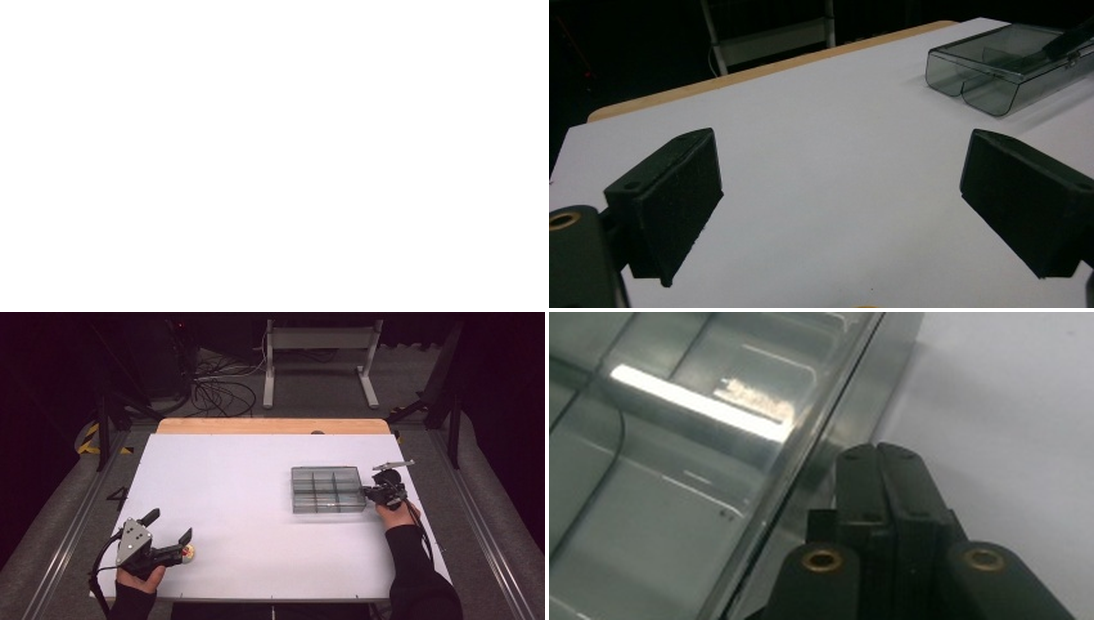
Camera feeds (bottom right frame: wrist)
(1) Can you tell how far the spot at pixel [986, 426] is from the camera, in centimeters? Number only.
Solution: 12.4
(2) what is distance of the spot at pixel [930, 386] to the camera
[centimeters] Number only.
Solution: 13.0
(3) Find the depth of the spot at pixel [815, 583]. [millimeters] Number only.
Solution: 62
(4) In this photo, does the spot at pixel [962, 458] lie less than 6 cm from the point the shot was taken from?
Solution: No
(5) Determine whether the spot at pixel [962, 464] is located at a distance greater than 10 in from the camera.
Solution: No
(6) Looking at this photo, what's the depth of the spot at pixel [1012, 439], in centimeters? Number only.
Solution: 12.2
